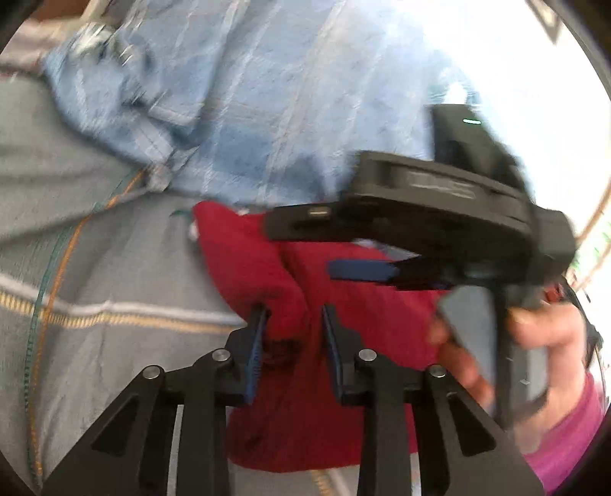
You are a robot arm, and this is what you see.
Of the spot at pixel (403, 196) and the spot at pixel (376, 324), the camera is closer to the spot at pixel (403, 196).
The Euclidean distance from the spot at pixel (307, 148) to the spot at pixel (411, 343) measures 0.243 meters.
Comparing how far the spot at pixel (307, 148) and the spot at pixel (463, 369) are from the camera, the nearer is the spot at pixel (463, 369).
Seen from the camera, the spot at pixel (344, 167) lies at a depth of 0.280 meters.
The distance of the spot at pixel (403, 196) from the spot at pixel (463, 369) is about 0.087 meters.
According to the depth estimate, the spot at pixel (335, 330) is 0.094 meters from the camera.
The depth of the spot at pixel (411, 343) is 0.199 meters.
